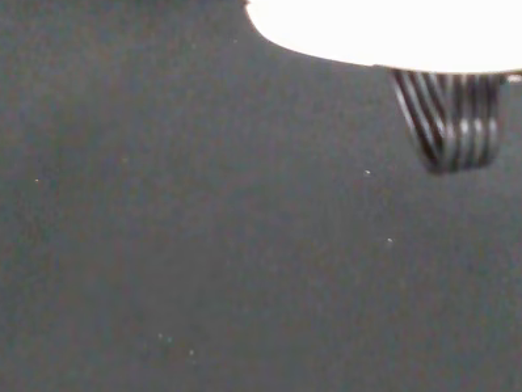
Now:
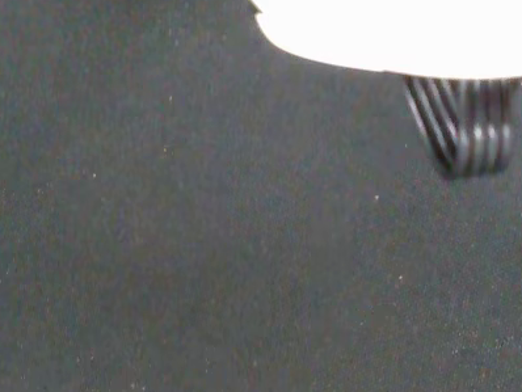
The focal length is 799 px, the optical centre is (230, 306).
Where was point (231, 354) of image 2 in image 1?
[244, 299]
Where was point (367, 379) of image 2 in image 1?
[363, 318]
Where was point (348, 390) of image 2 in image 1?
[346, 328]
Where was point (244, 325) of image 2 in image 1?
[255, 275]
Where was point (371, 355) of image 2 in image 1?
[366, 298]
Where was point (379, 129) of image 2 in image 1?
[370, 105]
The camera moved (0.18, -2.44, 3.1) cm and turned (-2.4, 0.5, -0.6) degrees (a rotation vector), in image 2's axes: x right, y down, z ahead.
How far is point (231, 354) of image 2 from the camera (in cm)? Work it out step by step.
Same point in image 1: (244, 299)
Lens distortion: small
Without the rotation = (244, 299) rotated by (2.4, -0.5, 0.6) degrees = (237, 266)
Parallax in y = 266 − 354 = -88 px
Pixels from centre = 266 − 306 = -40 px
Depth = (focal length × move down − pixels from centre × move ahead) / parallax = (799 × (-2.44) − (-40) × 3.1) / (-88) = (-1949.56 − (-124)) / (-88) = -1825.56 / (-88) = 20.7 cm
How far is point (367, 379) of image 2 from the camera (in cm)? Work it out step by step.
Same point in image 1: (363, 318)
Lens distortion: small
Without the rotation = (363, 318) rotated by (2.4, -0.5, 0.6) degrees = (356, 286)
Parallax in y = 286 − 379 = -93 px
Pixels from centre = 286 − 306 = -20 px
Depth = (focal length × move down − pixels from centre × move ahead) / parallax = (799 × (-2.44) − (-20) × 3.1) / (-93) = (-1949.56 − (-62)) / (-93) = -1887.56 / (-93) = 20.3 cm
